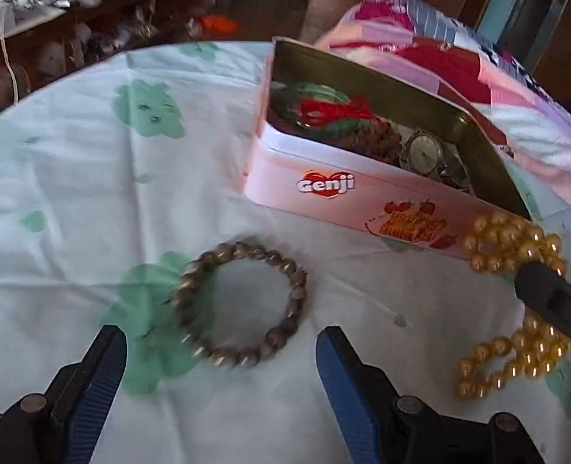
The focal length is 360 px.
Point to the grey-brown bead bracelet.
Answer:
[239, 299]

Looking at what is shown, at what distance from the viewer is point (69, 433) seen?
5.8cm

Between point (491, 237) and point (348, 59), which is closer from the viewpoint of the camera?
point (491, 237)

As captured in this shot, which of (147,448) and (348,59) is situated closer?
(147,448)

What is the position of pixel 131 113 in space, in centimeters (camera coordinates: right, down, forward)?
(-9.6, -7.7, 20.8)

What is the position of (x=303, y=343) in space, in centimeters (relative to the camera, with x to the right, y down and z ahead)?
(0.9, 4.8, 15.2)

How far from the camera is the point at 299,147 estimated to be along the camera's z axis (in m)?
0.17

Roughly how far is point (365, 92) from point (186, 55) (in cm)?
16.1

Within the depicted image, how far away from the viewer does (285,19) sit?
265.3 centimetres

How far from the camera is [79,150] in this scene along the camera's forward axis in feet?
0.57

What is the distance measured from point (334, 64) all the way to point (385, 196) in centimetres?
15.1

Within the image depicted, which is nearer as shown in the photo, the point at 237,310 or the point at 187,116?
the point at 237,310

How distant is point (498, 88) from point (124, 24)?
146.0 centimetres

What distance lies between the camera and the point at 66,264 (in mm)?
132

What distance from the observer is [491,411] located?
0.16 metres

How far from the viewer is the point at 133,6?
4.260 ft

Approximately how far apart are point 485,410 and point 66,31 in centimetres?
138.0

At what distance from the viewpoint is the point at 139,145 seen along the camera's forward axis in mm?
194
